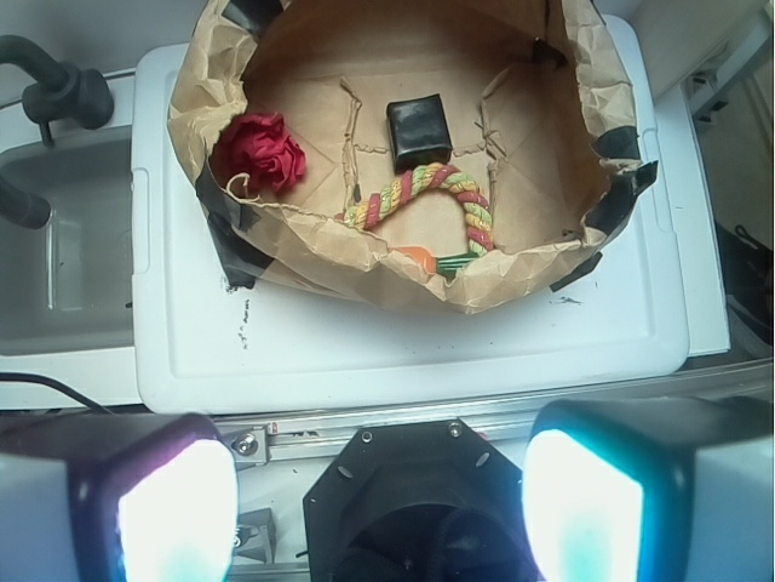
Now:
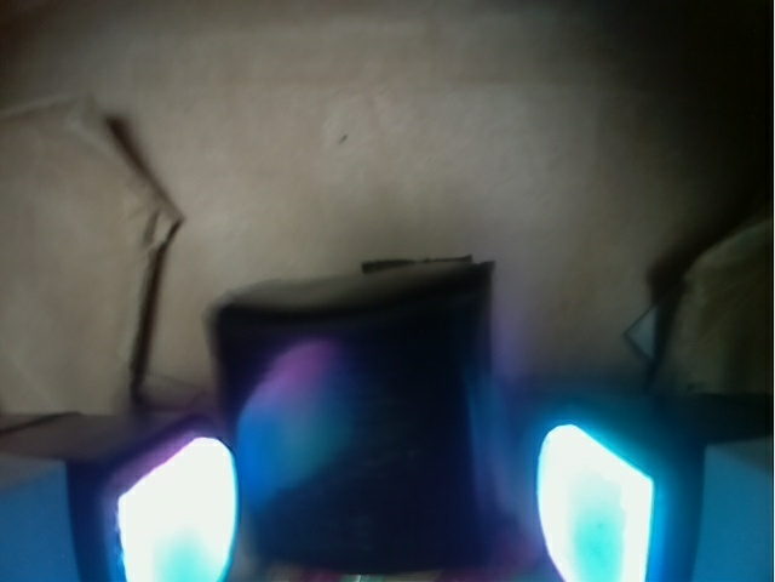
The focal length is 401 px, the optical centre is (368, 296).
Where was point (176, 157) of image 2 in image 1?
[360, 89]
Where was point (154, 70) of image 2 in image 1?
[354, 70]
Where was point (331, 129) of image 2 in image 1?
[397, 81]
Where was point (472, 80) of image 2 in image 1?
[429, 70]
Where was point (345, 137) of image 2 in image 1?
[401, 83]
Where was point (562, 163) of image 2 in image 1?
[451, 85]
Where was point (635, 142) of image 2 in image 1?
[468, 79]
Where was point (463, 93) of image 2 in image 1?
[427, 73]
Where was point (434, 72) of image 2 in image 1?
[420, 69]
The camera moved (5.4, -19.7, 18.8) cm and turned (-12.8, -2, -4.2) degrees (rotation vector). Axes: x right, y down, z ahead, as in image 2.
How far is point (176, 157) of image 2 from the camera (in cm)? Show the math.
Match in image 1: (360, 89)
Lens distortion: small
Corrected for the turn = (360, 89) rotated by (12.8, 2, 4.2) degrees = (395, -41)
Disparity in x = 395 − 176 = 219 px
Pixels from centre = 395 − 368 = 27 px
Depth = (focal length × move right − pixels from centre × move ahead) / disparity = (401 × 5.4 − 27 × 18.8) / 219 = (2165.4 − 507.6) / 219 = 1657.8 / 219 = 7.6 cm
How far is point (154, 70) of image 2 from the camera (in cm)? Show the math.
Match in image 1: (354, 70)
Lens distortion: too large to triangulate
Depth by eye ≈ 7.1 cm
